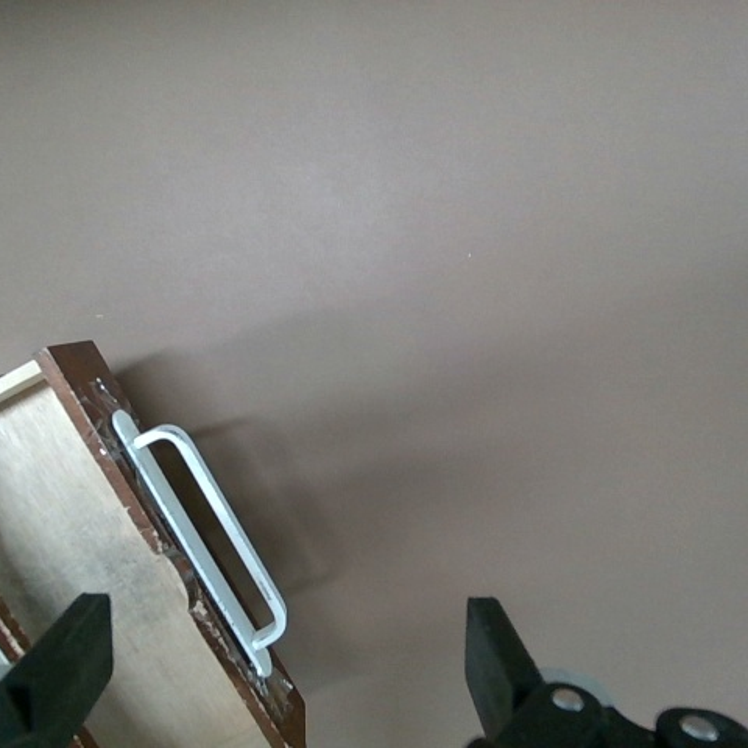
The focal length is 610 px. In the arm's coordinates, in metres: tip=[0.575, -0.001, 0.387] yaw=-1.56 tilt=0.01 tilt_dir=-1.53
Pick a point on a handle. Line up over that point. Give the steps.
Handle: at (253, 639)
Spot straight below the gripper: (308, 368)
Gap right in the image ≈ -0.035 m
Gap up in the image ≈ -0.147 m
Image right, in the arm's axes = (cos(yaw), sin(yaw)) = (cos(-1.56), sin(-1.56)) = (0.011, -1.000)
Image up, in the arm's axes = (-sin(yaw), cos(yaw)) = (1.000, 0.011)
Move = gap right × image right + gap up × image up = -0.035 × (0.011, -1.000) + (-0.147) × (1.000, 0.011) = (-0.147, 0.033) m
New position = tip + move = (0.575, -0.001) + (-0.147, 0.033) = (0.428, 0.032) m
Length of the move = √((-0.147)² + 0.033²) = 0.151 m
Lined up before the move (within 0.02 m)? 0.151 ≥ 0.02, so no
